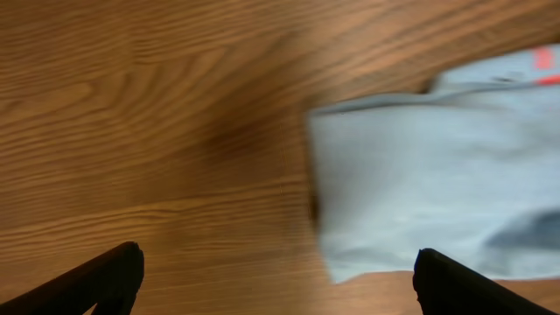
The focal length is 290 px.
(1) Let me know the depth of point (383,15). (in centimetres) Reply in plain English.
Solution: Point (383,15) sits about 21.5 cm away.
(2) Let me know the depth of point (374,297). (in centimetres) Reply in plain English.
Solution: Point (374,297) sits about 28.7 cm away.
(3) Let me know the depth of point (42,262). (in centimetres) Reply in plain English.
Solution: Point (42,262) sits about 31.0 cm away.
